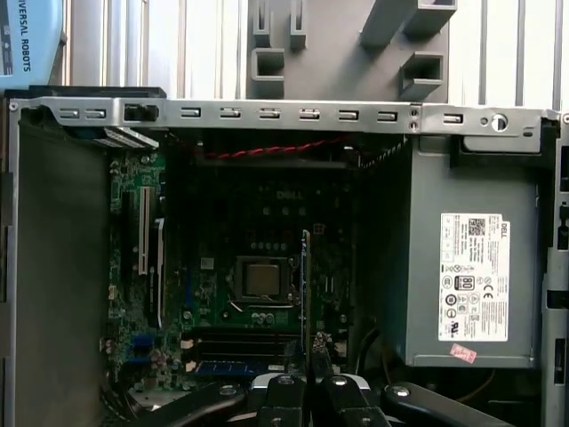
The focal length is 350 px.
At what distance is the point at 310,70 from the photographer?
0.36 meters

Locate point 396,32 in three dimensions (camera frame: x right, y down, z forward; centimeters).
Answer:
(11.6, -19.1, 35.9)

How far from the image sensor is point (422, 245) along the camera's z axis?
0.21 meters

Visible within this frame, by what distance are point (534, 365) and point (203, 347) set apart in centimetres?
27.1

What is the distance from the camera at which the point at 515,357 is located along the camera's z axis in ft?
0.70

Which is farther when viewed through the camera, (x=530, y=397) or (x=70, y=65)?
(x=70, y=65)

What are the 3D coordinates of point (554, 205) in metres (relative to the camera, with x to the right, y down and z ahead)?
(0.156, -0.007, 0.200)

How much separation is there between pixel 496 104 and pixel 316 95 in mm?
190

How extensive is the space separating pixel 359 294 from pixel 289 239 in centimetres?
9.1

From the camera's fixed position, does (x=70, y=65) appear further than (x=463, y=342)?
Yes

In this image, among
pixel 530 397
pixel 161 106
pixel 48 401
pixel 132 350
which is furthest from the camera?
pixel 132 350

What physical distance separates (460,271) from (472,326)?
0.03 m

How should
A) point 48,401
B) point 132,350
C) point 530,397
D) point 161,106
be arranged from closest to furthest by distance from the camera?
point 161,106 < point 530,397 < point 48,401 < point 132,350

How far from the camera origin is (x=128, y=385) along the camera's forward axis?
347 mm

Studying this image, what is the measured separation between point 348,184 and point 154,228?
0.19m

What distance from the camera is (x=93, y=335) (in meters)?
0.33

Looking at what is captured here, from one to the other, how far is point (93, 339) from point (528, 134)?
38.0 cm

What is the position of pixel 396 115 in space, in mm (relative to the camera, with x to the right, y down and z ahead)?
(63, -58, 197)

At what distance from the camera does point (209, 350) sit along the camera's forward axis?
34.6cm

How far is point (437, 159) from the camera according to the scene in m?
0.21

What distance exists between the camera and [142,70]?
36.5cm

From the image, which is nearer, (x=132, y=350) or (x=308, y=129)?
(x=308, y=129)

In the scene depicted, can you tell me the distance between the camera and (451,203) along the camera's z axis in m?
0.21
